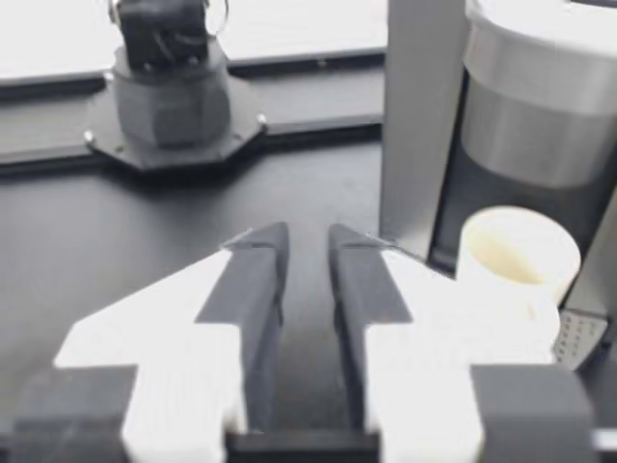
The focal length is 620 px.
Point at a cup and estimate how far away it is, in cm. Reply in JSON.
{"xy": [519, 259], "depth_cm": 46.2}
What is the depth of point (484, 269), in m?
0.414
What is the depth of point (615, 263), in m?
0.464
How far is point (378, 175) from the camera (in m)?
0.663
